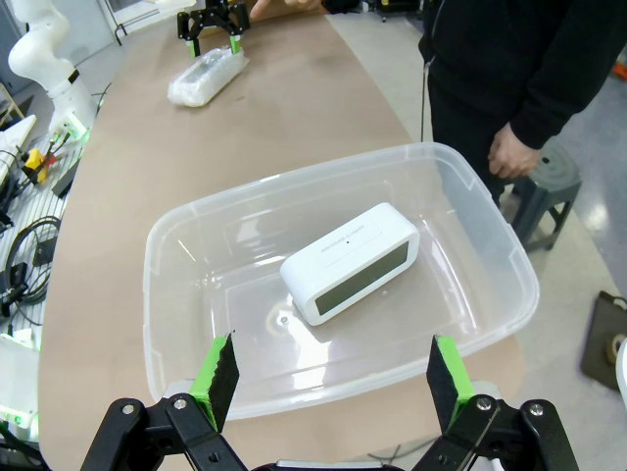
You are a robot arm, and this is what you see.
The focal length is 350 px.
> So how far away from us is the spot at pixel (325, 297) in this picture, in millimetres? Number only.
321
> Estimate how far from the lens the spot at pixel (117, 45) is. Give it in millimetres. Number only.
3023
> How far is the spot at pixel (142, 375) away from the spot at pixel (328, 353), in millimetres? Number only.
214
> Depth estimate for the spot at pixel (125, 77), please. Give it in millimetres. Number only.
786
